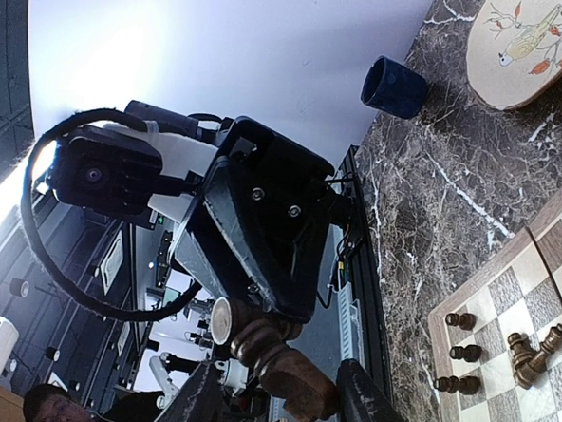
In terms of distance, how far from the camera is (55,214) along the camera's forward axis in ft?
11.194

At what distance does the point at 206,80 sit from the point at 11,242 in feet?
11.030

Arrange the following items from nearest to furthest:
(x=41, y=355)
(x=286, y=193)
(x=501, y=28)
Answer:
(x=286, y=193), (x=501, y=28), (x=41, y=355)

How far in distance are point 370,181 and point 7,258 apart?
371.3cm

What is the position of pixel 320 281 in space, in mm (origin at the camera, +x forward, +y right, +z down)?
(714, 88, 158)

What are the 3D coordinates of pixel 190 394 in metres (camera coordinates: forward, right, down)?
(0.072, -0.023, 0.047)

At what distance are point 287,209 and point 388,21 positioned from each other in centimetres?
60.1

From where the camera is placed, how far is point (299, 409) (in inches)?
3.38

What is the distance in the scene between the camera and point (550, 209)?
0.621 feet

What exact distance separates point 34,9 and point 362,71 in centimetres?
84.1

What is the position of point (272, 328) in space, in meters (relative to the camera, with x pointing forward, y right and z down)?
(0.102, -0.003, 0.038)

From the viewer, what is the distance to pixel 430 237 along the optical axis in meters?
0.381

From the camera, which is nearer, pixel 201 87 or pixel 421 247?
pixel 421 247

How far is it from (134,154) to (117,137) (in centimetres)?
1.4

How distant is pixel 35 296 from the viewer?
10.455 ft

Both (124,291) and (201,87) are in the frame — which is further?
(124,291)

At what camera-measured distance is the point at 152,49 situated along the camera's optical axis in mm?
653

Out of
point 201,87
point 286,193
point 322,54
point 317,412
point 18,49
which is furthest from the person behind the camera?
point 18,49

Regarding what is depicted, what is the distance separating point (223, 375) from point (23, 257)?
3.285 m

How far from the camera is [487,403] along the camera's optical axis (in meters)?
0.188

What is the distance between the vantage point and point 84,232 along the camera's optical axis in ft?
13.932

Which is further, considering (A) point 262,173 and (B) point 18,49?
(B) point 18,49

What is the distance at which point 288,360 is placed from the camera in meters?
0.090
